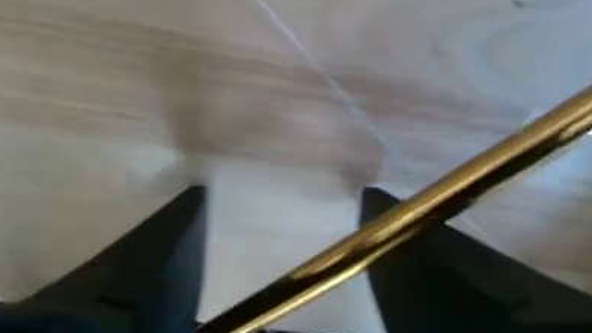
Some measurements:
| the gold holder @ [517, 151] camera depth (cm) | 8 |
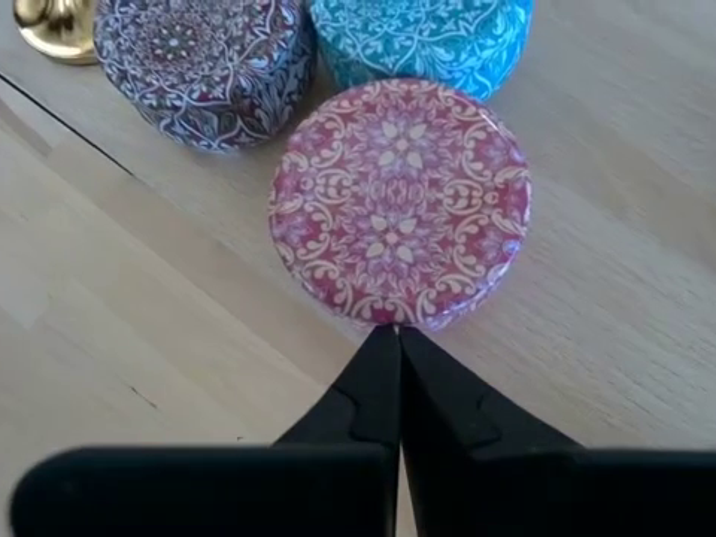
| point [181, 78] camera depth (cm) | 13 |
